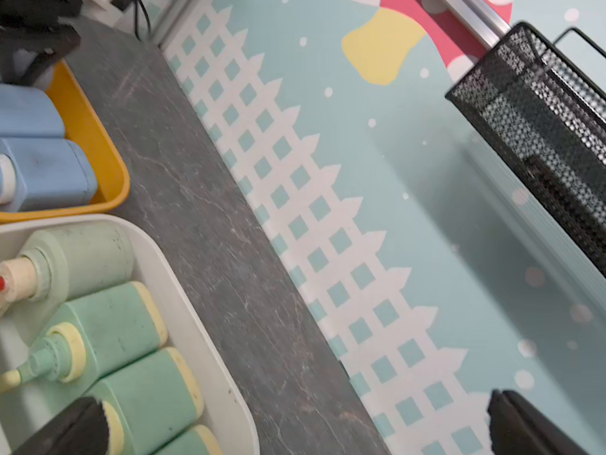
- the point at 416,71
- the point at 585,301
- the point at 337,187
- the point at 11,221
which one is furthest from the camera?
the point at 337,187

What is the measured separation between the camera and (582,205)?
13.10 inches

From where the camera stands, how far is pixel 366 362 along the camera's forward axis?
604 mm

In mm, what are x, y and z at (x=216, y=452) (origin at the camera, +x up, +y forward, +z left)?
(-142, 274, 60)

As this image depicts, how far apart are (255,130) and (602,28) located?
495 millimetres

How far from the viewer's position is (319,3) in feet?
2.013

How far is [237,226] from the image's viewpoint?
59.5 centimetres

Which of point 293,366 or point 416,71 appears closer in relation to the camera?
point 293,366

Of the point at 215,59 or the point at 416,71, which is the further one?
the point at 215,59

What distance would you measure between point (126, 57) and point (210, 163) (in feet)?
0.727

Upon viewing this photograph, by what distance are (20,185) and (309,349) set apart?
392 mm

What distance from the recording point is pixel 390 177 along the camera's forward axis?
0.573 m

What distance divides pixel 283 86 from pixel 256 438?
0.505 meters

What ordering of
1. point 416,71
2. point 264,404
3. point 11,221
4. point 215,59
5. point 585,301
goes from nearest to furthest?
point 11,221, point 264,404, point 585,301, point 416,71, point 215,59

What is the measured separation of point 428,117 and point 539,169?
226mm

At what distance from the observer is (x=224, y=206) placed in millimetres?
596

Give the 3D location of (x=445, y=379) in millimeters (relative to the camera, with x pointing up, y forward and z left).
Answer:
(-191, 550, -195)

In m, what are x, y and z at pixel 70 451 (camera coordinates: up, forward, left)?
(-0.045, 0.085, 0.050)

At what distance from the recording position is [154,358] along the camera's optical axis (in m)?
0.283

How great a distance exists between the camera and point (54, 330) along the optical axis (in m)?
0.256

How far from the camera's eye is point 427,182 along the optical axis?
54.9cm

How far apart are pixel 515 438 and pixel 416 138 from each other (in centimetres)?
50.5

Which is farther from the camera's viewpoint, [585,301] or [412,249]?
[412,249]
